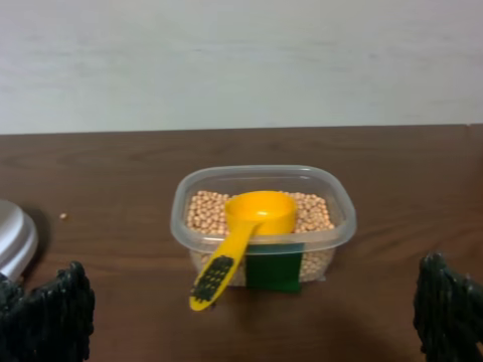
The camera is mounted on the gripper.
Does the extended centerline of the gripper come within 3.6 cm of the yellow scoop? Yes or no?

No.

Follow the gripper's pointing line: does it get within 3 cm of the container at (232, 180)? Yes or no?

No.

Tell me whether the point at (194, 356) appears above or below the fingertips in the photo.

Below.

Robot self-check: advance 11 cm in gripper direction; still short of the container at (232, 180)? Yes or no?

Yes.

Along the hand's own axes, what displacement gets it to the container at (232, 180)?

1.5 cm to the left, then 7.1 cm down, then 23.7 cm forward.

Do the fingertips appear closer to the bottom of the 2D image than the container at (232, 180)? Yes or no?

Yes.

